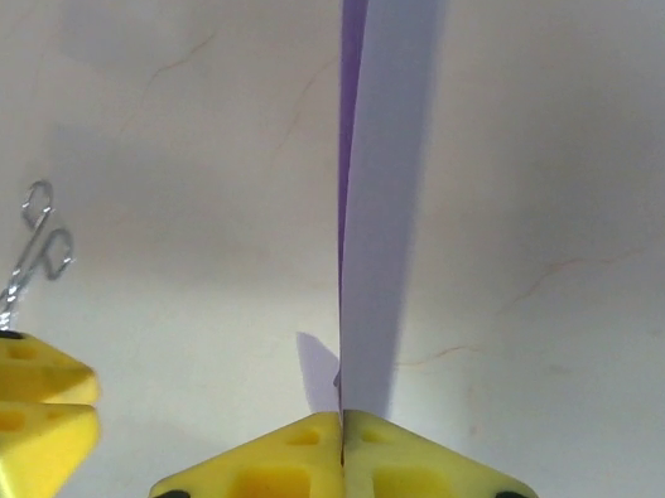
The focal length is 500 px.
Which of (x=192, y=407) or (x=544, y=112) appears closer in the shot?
(x=544, y=112)

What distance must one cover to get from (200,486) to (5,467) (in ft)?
0.389

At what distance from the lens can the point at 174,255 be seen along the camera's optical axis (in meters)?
0.345

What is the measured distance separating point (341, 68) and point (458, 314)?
14.8 centimetres

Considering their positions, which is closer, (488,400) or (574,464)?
(574,464)

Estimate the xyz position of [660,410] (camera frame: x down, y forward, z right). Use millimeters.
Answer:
(57, 171, 115)

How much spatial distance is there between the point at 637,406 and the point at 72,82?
0.503 m

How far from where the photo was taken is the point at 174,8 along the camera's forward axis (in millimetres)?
374

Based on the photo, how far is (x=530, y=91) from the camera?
0.210 m

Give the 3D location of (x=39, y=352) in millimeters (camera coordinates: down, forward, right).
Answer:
(41, 196, -117)

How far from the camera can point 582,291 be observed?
0.623 feet

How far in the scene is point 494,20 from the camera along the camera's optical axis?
0.223m

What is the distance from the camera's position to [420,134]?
0.239m

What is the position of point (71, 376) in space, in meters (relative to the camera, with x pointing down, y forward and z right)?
(0.050, 0.193, -0.103)

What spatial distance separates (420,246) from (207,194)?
16.1cm

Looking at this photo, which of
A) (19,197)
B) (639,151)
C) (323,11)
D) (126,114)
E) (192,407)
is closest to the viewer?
(639,151)

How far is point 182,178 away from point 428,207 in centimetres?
19.1

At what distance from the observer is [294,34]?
0.296m

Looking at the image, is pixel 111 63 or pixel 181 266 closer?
pixel 181 266

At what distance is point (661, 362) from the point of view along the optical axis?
17.2 cm

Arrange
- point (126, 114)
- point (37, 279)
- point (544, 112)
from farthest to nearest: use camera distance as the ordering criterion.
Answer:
1. point (37, 279)
2. point (126, 114)
3. point (544, 112)

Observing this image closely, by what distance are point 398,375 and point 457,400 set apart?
0.031 m

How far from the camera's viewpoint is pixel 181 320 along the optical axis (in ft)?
1.093
